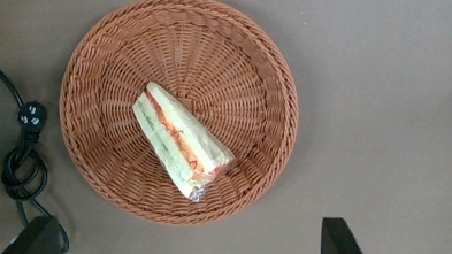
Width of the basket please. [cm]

29.0

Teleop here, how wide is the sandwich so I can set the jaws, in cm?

6.1

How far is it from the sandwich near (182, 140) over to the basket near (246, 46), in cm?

14.0

